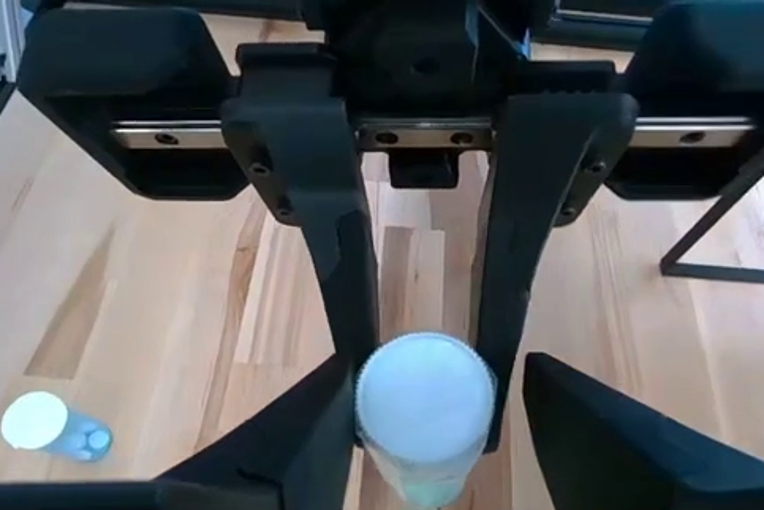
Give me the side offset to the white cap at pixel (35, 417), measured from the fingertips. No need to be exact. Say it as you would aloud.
nineteen centimetres to the left
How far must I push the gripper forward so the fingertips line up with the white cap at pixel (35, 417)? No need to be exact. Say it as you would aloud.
eleven centimetres
